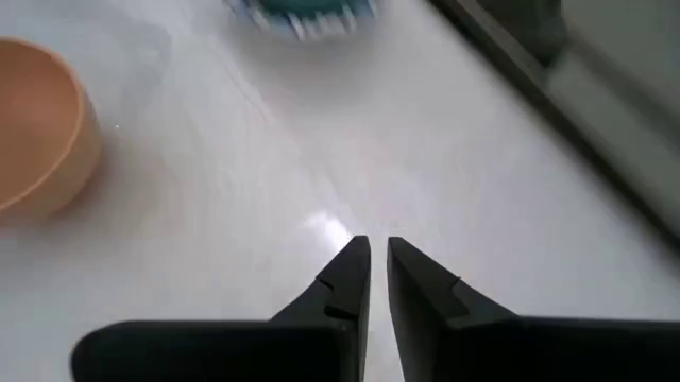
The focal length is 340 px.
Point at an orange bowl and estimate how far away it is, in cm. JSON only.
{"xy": [50, 138], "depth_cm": 29.7}
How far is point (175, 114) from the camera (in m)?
0.332
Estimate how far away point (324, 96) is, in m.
0.358
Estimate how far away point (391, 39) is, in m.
0.395
